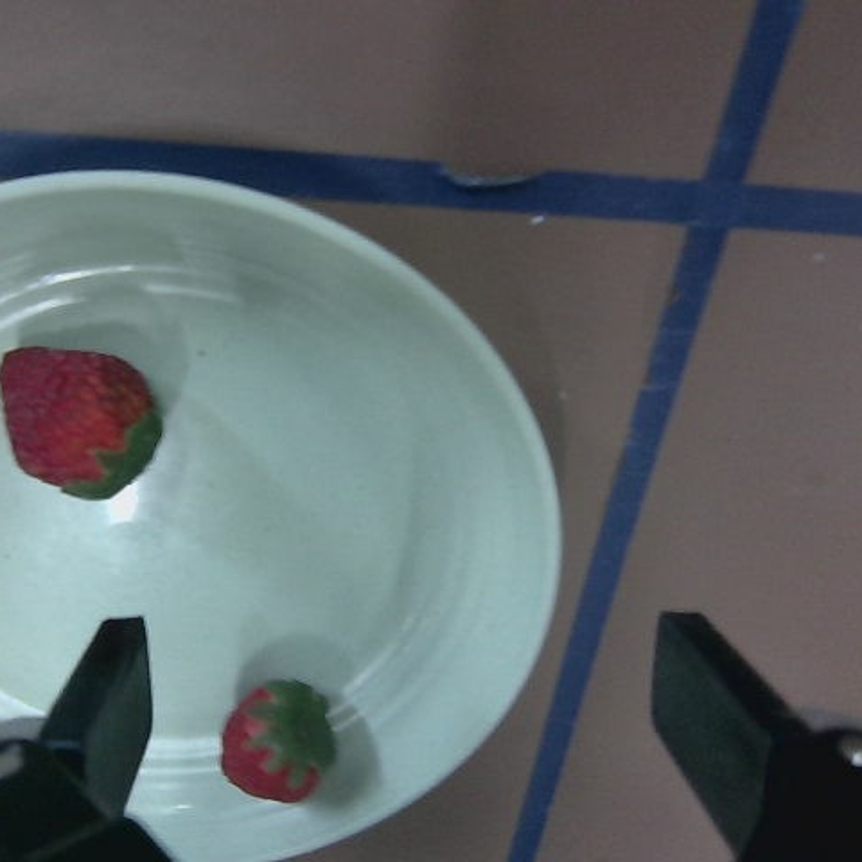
Which way is the small red strawberry @ (83,422) from the gripper, left or right?
Answer:
Left.
Q: Based on the wrist camera image, which vertical direction must the end effector shift to point directly at the small red strawberry @ (83,422)?
Answer:
Up.
how far do I still have to push forward to be even with the small red strawberry @ (83,422)
Use mm.
Answer:
26 mm.
move needed by the fingertips to reach the plate @ (338,525), gripper frame
Use mm.
Answer:
Left by 13 mm, up by 2 mm and forward by 59 mm.
